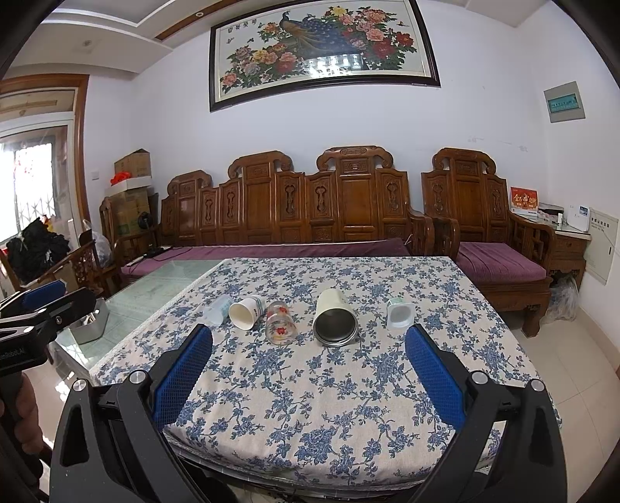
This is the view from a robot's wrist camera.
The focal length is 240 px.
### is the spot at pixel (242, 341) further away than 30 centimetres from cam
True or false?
True

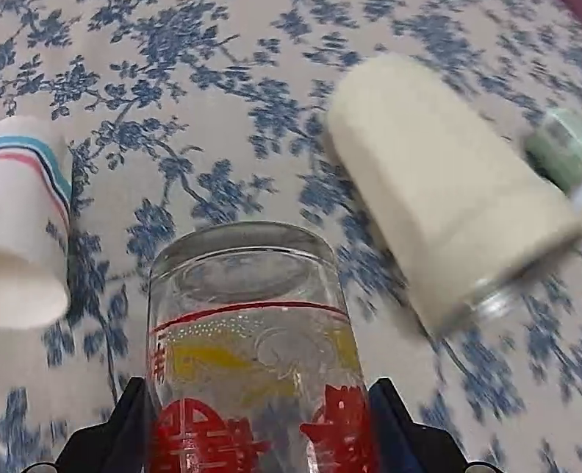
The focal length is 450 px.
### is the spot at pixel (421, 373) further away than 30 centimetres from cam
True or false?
False

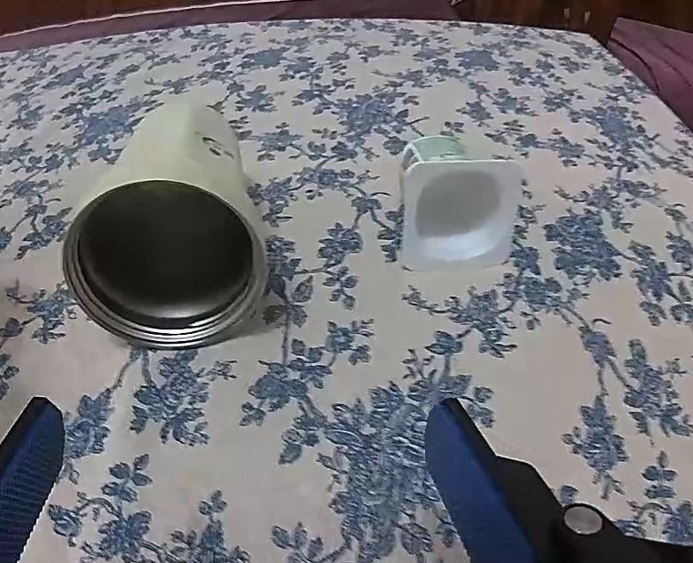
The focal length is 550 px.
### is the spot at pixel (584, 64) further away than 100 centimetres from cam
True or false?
False

